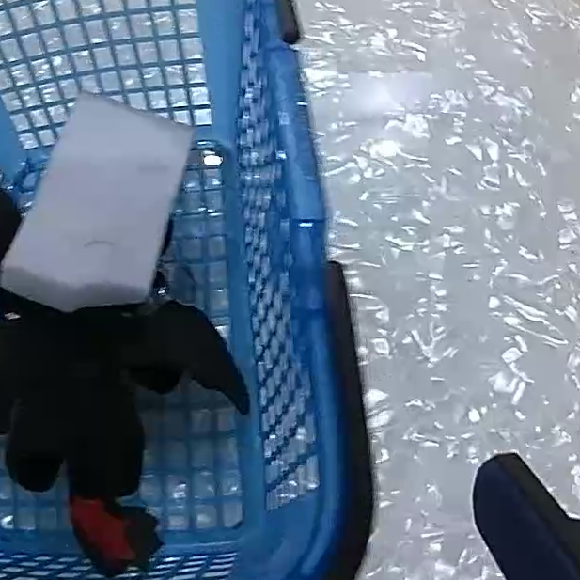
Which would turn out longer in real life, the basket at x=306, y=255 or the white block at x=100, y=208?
basket
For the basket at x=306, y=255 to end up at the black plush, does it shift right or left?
left
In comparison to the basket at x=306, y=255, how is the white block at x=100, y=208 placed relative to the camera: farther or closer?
farther
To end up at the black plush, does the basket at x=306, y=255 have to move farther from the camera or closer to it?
farther
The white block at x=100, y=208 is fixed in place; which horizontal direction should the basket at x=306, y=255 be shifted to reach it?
left
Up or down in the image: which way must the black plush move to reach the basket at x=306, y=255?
up
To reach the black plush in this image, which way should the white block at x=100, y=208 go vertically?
down
